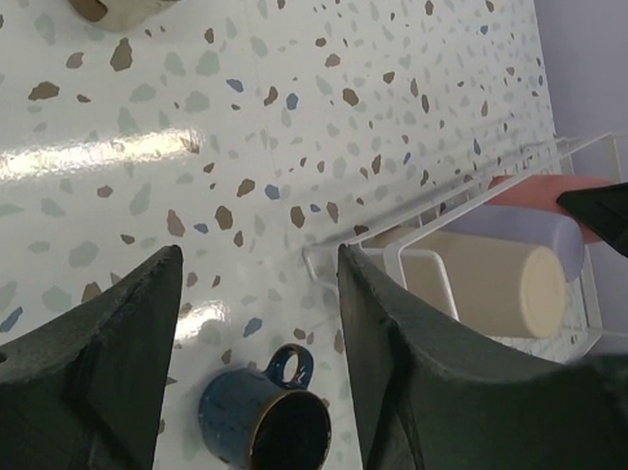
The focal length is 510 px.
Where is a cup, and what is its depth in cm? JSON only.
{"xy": [257, 426], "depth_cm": 29.7}
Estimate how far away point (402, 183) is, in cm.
51.5
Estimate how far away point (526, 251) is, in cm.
32.7
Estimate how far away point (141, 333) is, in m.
0.100
